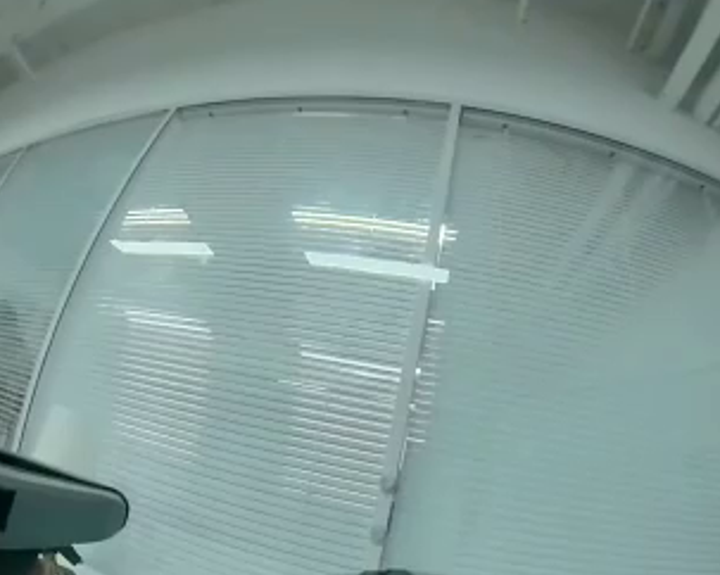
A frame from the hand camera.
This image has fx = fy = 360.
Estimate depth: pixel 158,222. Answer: approximately 1.079 meters
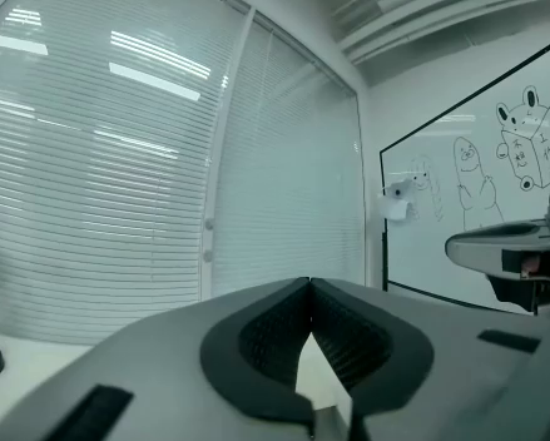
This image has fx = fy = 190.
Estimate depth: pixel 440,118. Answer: approximately 0.615 meters
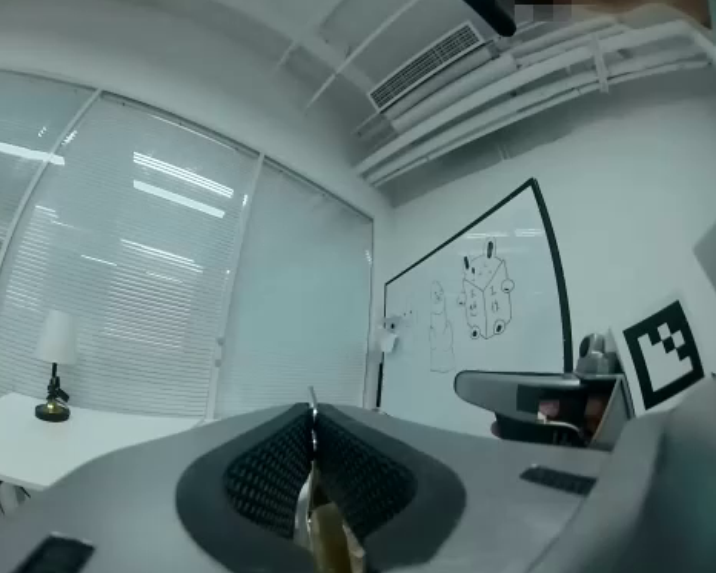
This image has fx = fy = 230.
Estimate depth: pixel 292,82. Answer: approximately 1.580 meters
